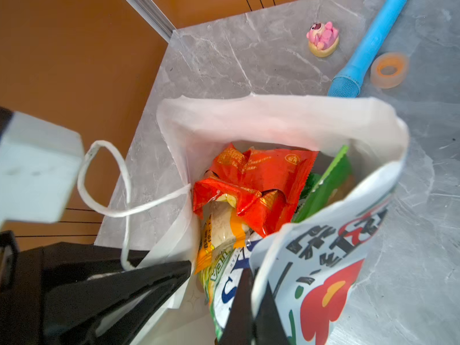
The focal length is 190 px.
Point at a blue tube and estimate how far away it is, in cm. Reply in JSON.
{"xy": [346, 84], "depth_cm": 31.1}
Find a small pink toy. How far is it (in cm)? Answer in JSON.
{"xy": [323, 38], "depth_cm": 36.6}
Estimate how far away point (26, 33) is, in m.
0.439
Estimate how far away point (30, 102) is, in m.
0.462
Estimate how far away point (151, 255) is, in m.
0.133
